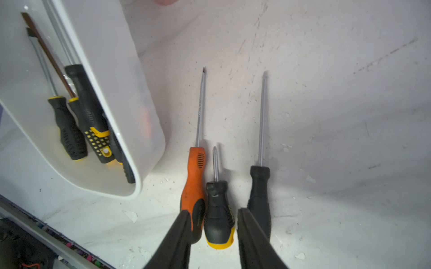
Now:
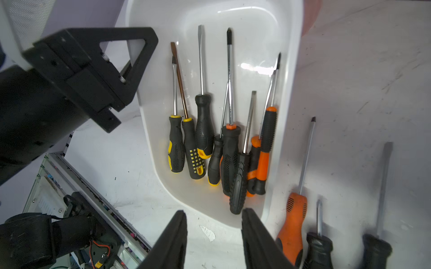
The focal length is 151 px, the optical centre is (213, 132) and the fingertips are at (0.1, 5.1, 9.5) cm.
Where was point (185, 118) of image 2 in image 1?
[71, 98]
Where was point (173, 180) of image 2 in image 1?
[79, 170]
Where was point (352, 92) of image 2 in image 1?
[231, 34]
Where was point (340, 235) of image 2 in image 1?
[238, 175]
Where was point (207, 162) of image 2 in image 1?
[111, 141]
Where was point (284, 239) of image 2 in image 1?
[183, 194]
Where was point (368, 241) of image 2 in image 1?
[252, 171]
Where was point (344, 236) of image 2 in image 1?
[241, 175]
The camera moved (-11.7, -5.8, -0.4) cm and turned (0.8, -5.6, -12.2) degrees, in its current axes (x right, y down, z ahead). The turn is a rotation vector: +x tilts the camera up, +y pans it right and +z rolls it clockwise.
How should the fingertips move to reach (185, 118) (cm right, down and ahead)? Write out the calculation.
In image 1: (71, 98)
Lens distortion: small
With the camera's turn undone = (71, 98) rotated by (-0.8, 5.6, 12.2) degrees = (106, 77)
Shift in x = 106 - 185 = -79 px
Pixels from centre = 106 - 213 = -107 px
Depth = (focal length · move right - pixels from centre · move ahead) / shift = (151 · (-11.7) - (-107) · (-0.4)) / (-79) = (-1766.7 - 42.8) / (-79) = -1809.5 / (-79) = 22.9 cm
Right of the camera ≈ -4.1 cm
Down from the camera ≈ -1.9 cm
From the fingertips = (right, down, depth) - fingertips = (-4.1, -1.9, 22.9) - (0.1, 5.1, 9.5) = (-4.2, -7.0, 13.4) cm
Between the fingers? no
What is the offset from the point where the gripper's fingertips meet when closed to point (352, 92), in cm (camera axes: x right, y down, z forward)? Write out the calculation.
In image 1: (231, 34)
Lens distortion: small
With the camera's turn undone = (231, 34) rotated by (-0.8, 5.6, 12.2) degrees = (266, 42)
Shift in x = 266 - 352 = -86 px
Pixels from centre = 266 - 213 = 53 px
Depth = (focal length · move right - pixels from centre · move ahead) / shift = (151 · (-11.7) - 53 · (-0.4)) / (-86) = (-1766.7 - (-21.2)) / (-86) = -1745.5 / (-86) = 20.3 cm
Right of the camera ≈ 18.8 cm
Down from the camera ≈ -5.0 cm
From the fingertips = (right, down, depth) - fingertips = (18.8, -5.0, 20.3) - (0.1, 5.1, 9.5) = (18.7, -10.1, 10.8) cm
Between the fingers? no
